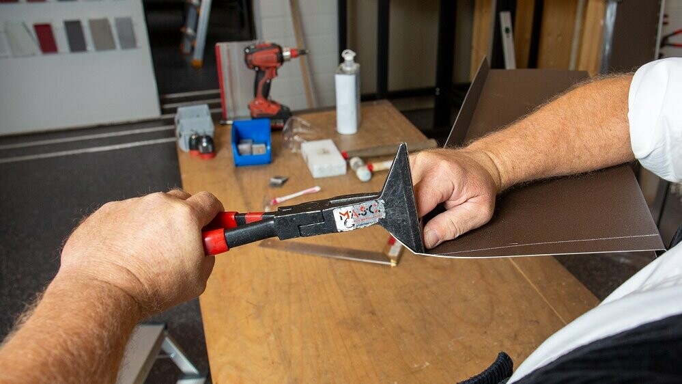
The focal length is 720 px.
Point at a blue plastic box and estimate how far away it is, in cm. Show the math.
Position in the image: (254, 134)
Opposite edges: (250, 165), (252, 119)
Span in the image = √((252 − 250)² + (165 − 119)²) = 46 px
True span ≈ 11.0 cm
Depth = focal length × true span ÷ span in the image = 720 × 11.0 ÷ 46 = 172.2 cm
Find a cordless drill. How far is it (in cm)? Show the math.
Position in the image: (264, 77)
Opposite edges: (268, 42), (273, 128)
Span in the image = √((273 − 268)² + (128 − 42)²) = 86 px
True span ≈ 22.7 cm
Depth = focal length × true span ÷ span in the image = 720 × 22.7 ÷ 86 = 190.0 cm
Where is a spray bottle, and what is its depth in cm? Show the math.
Position in the image: (347, 94)
Opposite edges: (347, 134), (348, 49)
Span in the image = √((348 − 347)² + (134 − 49)²) = 85 px
True span ≈ 21.3 cm
Depth = focal length × true span ÷ span in the image = 720 × 21.3 ÷ 85 = 180.4 cm
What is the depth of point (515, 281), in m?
1.283
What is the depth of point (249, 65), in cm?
190.6
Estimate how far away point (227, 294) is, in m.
1.275
